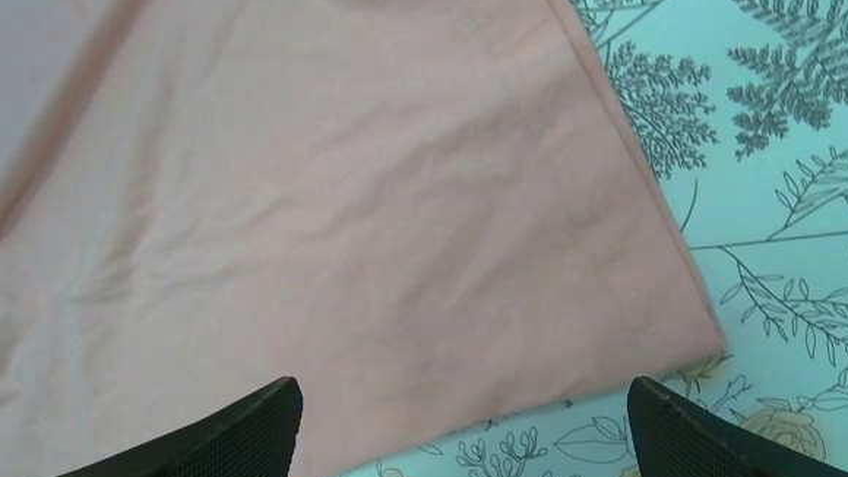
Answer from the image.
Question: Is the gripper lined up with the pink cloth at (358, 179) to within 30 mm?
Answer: No.

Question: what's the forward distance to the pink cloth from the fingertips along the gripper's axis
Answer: About 106 mm.

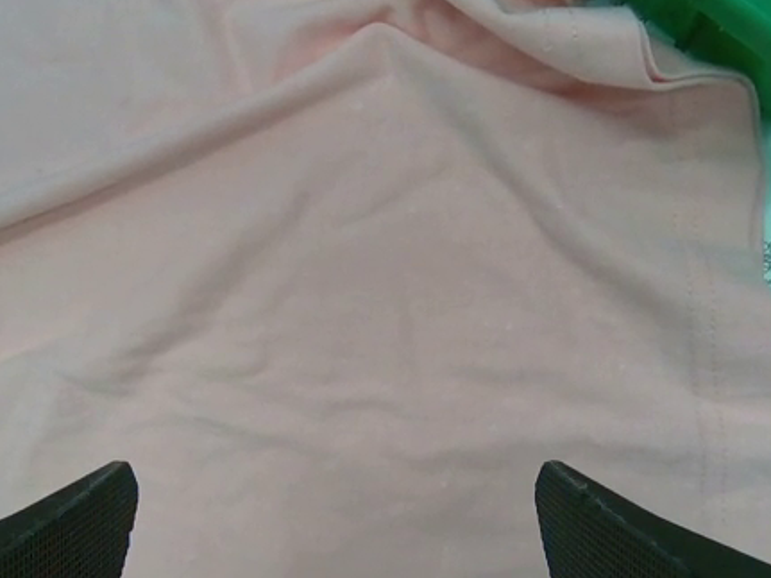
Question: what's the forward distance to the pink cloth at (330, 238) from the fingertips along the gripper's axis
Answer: About 129 mm.

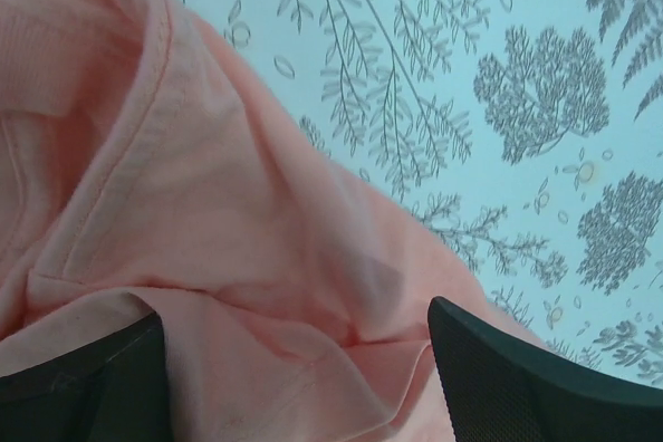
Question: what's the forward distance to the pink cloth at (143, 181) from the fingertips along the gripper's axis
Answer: About 12 mm.

